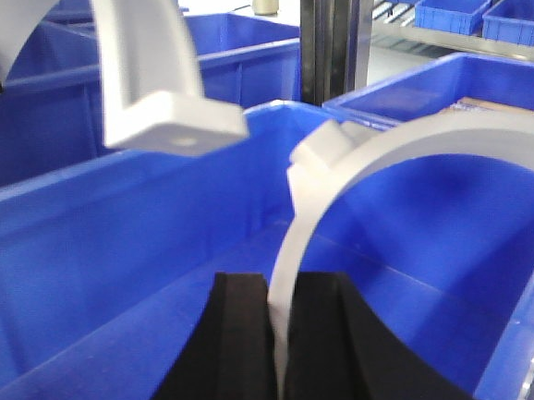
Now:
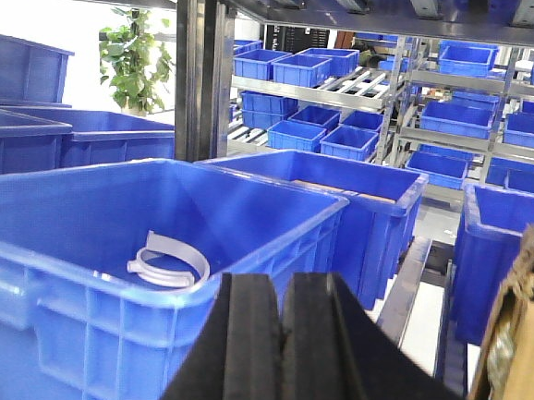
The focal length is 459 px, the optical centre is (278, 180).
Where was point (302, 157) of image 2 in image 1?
[475, 65]
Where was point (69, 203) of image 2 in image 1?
[154, 191]
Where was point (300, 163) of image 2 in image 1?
[471, 74]
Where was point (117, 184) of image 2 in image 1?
[219, 150]
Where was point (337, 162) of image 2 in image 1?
[531, 70]
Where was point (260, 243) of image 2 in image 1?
[419, 229]
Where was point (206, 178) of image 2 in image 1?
hidden
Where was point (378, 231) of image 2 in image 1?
out of view
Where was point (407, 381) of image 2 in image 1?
on the gripper
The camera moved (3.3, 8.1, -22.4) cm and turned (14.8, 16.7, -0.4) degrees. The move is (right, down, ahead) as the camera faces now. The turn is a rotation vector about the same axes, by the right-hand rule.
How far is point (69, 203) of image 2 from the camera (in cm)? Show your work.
Match in image 1: (154, 191)
Lens distortion: small
Without the rotation = (154, 191) rotated by (-14.8, -16.7, 0.4) degrees = (-18, 323)
Parallax in y = 323 − 203 = 120 px
Pixels from centre = 323 − 180 = 143 px
Depth = (focal length × move down − pixels from centre × move ahead) / parallax = (459 × 8.1 − 143 × (-22.4)) / 120 = (3717.9 − (-3203.2)) / 120 = 6921.1 / 120 = 57.7 cm
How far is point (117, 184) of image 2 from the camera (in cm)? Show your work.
Match in image 1: (219, 150)
Lens distortion: small
Without the rotation = (219, 150) rotated by (-14.8, -16.7, 0.4) degrees = (70, 272)
Parallax in y = 272 − 184 = 88 px
Pixels from centre = 272 − 180 = 92 px
Depth = (focal length × move down − pixels from centre × move ahead) / parallax = (459 × 8.1 − 92 × (-22.4)) / 88 = (3717.9 − (-2060.8)) / 88 = 5778.7 / 88 = 65.7 cm
